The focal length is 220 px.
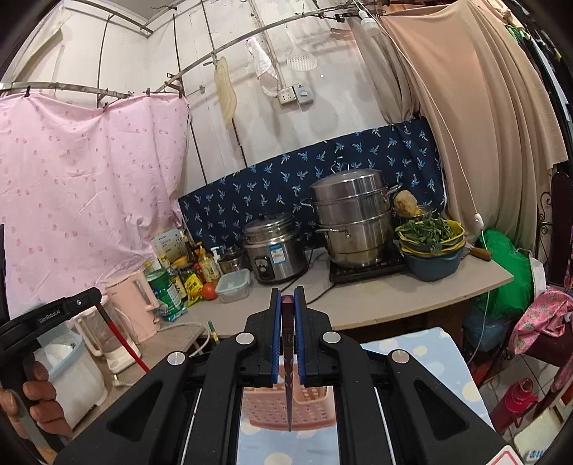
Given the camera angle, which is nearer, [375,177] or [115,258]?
[375,177]

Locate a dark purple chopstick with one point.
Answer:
(288,372)

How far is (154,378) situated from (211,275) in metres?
1.101

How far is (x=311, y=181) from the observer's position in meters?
1.045

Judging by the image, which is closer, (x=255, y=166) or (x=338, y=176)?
(x=338, y=176)

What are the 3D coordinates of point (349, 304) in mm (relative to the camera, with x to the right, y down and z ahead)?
(189, 198, 647)

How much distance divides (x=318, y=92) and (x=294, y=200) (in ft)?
2.047

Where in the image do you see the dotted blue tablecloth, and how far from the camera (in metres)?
(423, 343), 0.419 metres

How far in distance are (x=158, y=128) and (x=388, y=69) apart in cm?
126.4

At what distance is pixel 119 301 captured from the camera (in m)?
0.596

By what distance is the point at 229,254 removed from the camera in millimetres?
1158

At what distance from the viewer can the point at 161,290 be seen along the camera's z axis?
31.10 inches

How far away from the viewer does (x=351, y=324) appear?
1.830 ft

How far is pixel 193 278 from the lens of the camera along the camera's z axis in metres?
1.022

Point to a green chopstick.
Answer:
[212, 330]

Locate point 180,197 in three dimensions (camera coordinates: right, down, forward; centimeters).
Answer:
(-67.1, -26.7, 125.7)

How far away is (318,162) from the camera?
1.008m

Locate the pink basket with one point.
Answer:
[287, 408]

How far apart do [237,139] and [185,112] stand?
1.366ft

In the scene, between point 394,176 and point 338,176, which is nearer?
point 338,176

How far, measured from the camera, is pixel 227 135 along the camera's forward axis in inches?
45.71
